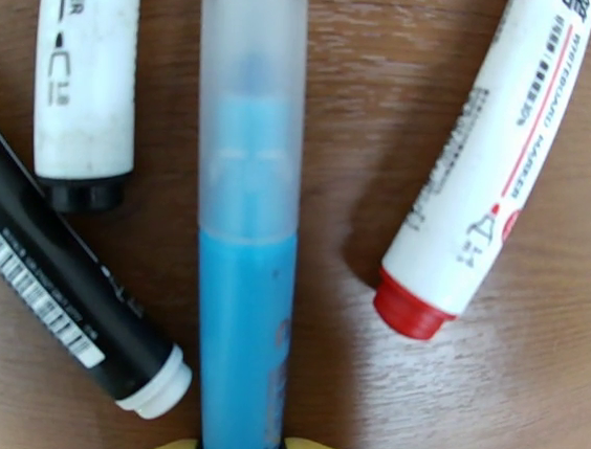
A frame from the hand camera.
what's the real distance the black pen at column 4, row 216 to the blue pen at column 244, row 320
The distance is about 4.0 cm.

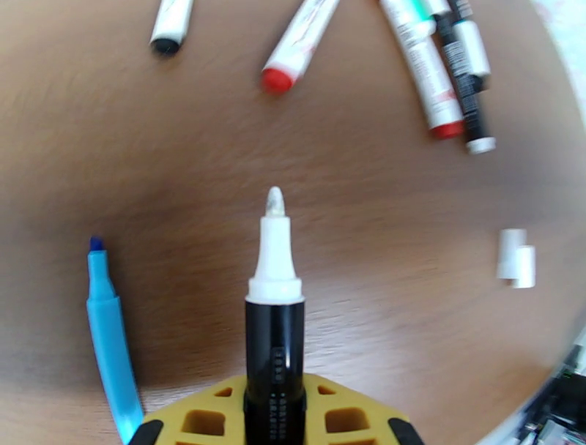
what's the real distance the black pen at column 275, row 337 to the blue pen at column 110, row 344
The distance is about 8.0 cm.

